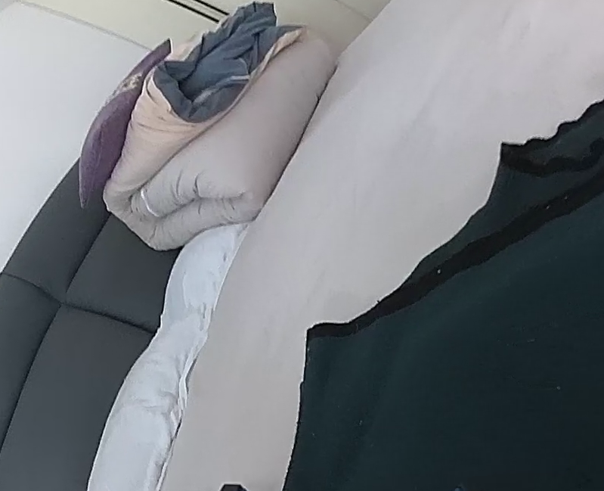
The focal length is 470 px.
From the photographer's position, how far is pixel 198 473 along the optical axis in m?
0.607

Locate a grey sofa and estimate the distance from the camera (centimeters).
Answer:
(21, 378), 123.8 centimeters

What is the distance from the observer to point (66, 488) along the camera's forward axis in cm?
110.7

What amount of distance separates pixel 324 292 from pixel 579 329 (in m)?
0.351

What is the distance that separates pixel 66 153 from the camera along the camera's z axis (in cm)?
201.9

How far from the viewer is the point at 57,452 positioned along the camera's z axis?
1.161 m

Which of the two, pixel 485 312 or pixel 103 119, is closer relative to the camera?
pixel 485 312

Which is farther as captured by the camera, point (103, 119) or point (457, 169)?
point (103, 119)

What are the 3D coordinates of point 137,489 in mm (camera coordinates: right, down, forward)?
(-378, 508, 879)

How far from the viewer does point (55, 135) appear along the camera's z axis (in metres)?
2.020

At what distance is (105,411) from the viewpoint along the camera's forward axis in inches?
50.49

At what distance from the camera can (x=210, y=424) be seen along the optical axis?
0.657m

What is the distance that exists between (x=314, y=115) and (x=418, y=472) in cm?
114.9

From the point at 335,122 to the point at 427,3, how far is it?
31.5cm

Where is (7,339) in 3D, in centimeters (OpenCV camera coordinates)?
(-94.7, 23.2, 126.8)

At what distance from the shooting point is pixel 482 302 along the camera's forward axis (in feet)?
0.726

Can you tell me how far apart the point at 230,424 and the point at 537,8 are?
23.72 inches

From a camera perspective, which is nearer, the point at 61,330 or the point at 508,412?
the point at 508,412

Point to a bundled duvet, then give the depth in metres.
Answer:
(218, 151), 1.121 metres
